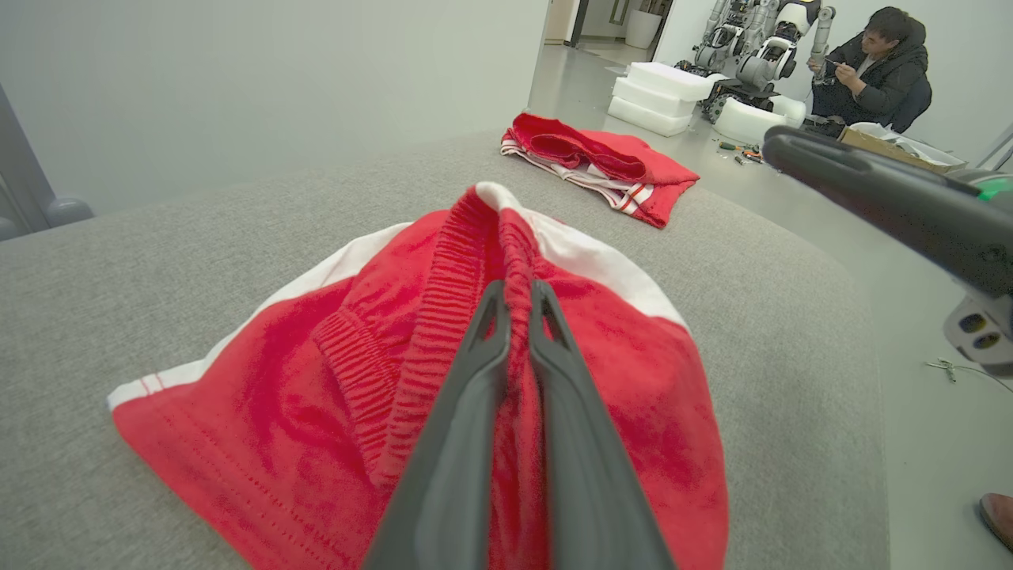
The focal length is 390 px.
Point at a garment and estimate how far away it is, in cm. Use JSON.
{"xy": [610, 163], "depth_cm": 36.9}
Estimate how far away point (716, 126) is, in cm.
228.3
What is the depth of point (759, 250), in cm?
37.4
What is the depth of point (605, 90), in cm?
265.8
